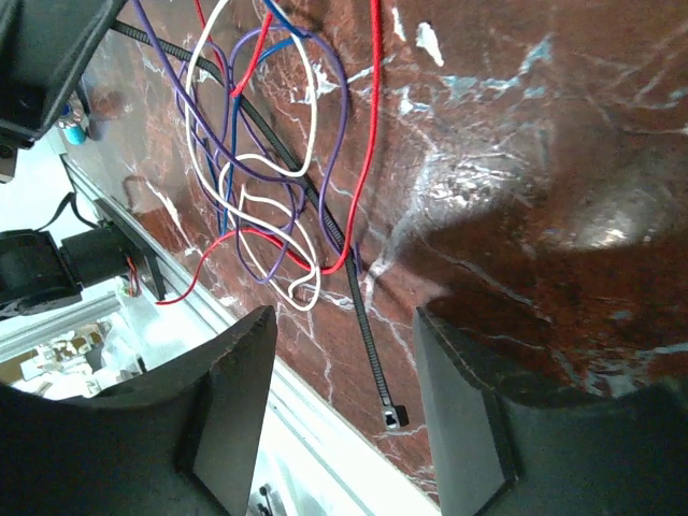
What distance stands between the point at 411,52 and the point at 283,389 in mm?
240

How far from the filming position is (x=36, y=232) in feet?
1.491

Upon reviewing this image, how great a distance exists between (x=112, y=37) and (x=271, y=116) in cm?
19.7

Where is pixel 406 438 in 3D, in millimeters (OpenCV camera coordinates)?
(28, 82, 195)

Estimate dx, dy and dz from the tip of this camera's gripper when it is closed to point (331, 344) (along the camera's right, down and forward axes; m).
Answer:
(-0.002, 0.025, 0.068)

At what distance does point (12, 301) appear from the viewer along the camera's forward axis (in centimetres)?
40.4

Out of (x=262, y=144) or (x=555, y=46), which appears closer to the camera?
(x=555, y=46)

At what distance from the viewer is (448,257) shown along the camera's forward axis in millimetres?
132

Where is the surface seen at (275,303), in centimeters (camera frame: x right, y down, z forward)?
(-4.2, 2.5, 25.0)

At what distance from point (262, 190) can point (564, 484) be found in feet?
0.593

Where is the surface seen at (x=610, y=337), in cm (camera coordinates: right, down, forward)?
(6.4, 1.8, 10.2)

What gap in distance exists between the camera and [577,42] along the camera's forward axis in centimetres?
8.3

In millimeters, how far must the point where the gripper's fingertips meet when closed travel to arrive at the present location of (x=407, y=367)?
46

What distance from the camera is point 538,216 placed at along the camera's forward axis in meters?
0.104

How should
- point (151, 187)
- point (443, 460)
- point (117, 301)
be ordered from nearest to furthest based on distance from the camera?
1. point (443, 460)
2. point (151, 187)
3. point (117, 301)

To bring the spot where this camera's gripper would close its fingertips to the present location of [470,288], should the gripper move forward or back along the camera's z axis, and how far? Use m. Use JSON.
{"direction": "back", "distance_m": 0.019}

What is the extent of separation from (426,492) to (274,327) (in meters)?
0.116

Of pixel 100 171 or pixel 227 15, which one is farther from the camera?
pixel 100 171

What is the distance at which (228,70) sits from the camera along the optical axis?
184 mm

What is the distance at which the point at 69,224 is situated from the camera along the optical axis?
64.5 centimetres

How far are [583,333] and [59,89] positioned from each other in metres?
0.200

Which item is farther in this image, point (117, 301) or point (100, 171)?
point (117, 301)

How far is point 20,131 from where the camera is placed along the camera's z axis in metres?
0.167

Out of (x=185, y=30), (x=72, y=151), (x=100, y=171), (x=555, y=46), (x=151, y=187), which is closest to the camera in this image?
(x=555, y=46)

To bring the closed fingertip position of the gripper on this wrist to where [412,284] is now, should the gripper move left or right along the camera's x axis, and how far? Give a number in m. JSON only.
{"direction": "right", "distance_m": 0.029}

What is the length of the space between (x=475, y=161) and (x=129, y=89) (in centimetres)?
29.1

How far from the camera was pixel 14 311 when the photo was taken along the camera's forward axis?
0.425m
